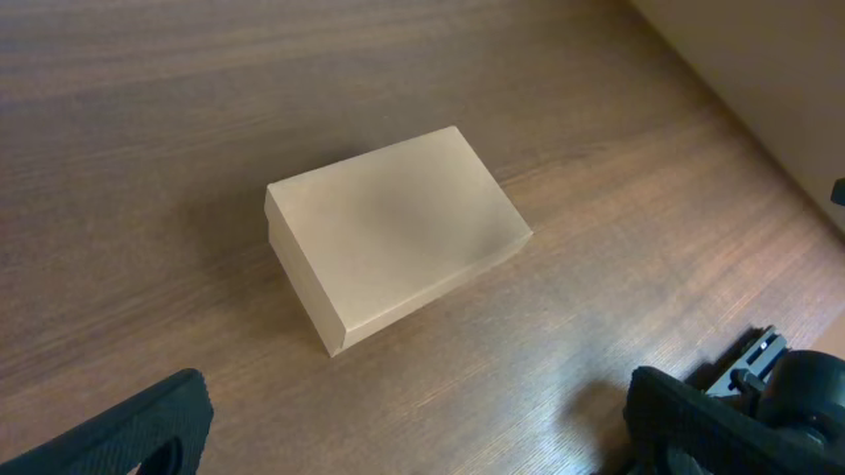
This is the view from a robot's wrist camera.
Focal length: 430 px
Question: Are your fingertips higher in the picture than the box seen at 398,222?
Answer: No.

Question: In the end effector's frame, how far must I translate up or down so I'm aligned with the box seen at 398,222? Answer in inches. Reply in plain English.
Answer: It's 2.9 inches down.

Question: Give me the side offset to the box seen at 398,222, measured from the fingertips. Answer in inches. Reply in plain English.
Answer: My estimate is 0.8 inches to the left.

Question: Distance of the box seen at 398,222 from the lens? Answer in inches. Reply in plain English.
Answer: Close to 14.2 inches.

